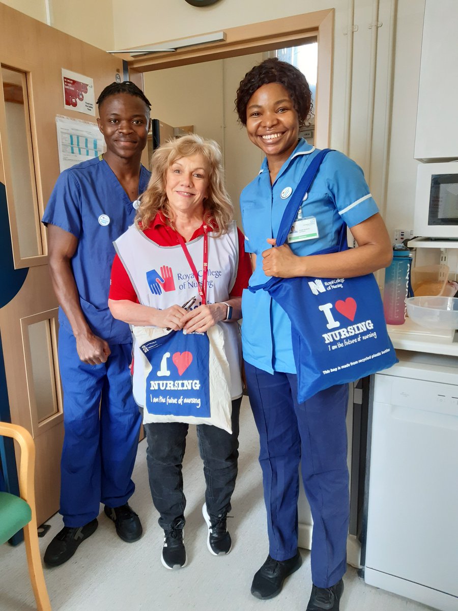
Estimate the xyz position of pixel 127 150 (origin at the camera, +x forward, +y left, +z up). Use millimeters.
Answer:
(1607, 370, 566)

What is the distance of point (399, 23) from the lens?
5.80 ft

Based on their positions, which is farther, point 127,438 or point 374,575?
point 127,438

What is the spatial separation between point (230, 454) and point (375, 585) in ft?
2.10

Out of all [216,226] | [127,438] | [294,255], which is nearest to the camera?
[294,255]

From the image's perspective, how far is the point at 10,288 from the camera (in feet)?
5.33

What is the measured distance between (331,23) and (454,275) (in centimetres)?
118

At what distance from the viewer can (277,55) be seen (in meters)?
3.70

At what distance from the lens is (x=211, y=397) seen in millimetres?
1344

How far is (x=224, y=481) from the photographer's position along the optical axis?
1.57 m

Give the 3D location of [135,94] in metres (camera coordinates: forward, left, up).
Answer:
(1.60, 0.34, 0.77)

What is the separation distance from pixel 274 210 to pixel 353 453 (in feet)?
2.90

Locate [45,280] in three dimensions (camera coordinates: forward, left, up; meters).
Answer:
(1.78, 0.74, 0.10)

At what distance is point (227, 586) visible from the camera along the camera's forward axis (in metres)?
1.52

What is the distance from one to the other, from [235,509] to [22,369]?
1.08 m

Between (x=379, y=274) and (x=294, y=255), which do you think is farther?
(x=379, y=274)

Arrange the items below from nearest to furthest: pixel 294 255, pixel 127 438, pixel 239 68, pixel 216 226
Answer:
pixel 294 255 → pixel 216 226 → pixel 127 438 → pixel 239 68

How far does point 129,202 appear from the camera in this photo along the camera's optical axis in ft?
5.40

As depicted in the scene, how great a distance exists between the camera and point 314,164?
1.16m

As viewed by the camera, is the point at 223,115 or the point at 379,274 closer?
the point at 379,274

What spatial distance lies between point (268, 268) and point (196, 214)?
41 centimetres

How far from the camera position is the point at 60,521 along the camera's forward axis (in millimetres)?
1883

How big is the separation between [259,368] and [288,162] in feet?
1.98
